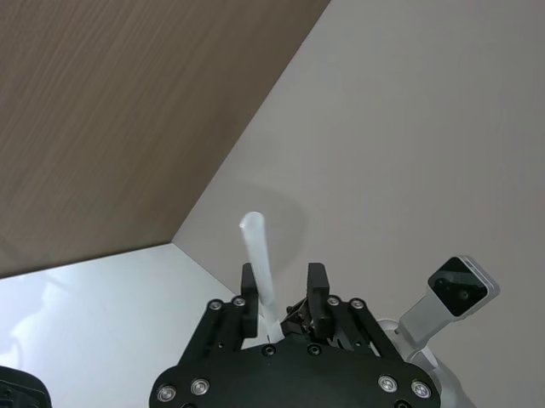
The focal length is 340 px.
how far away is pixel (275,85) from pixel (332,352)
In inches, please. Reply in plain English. Estimated: 26.3 in.
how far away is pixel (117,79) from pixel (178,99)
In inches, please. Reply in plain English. Estimated: 4.6 in.
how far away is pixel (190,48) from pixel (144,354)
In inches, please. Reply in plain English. Estimated: 16.1 in.
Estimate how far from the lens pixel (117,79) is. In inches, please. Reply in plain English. Maybe 14.2 in.
